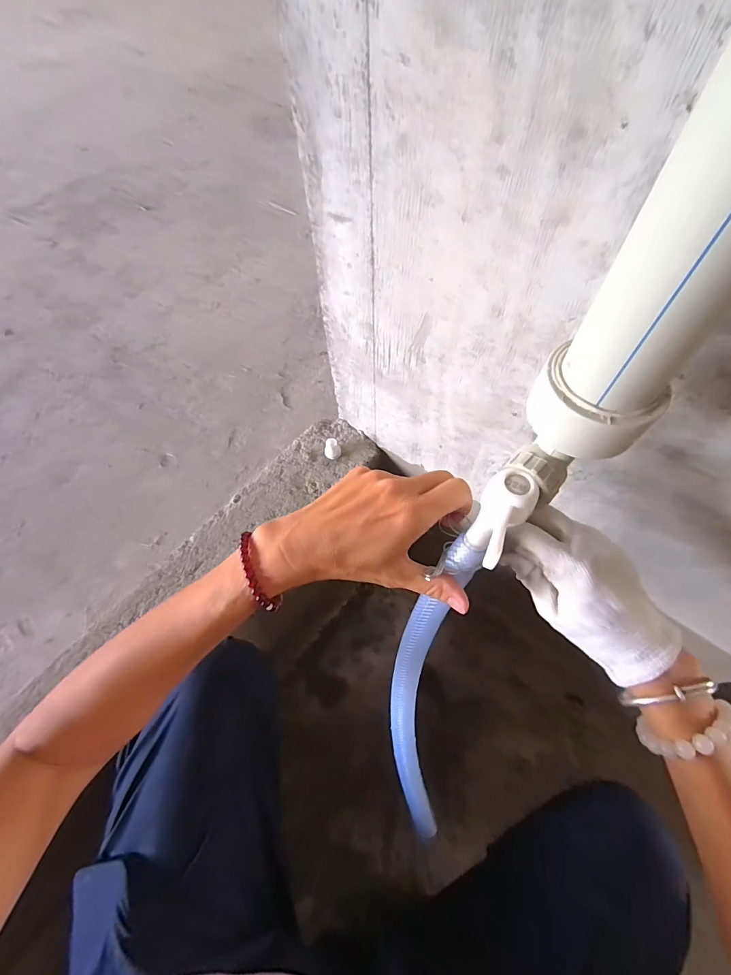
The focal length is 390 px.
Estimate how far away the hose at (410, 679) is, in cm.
34.0
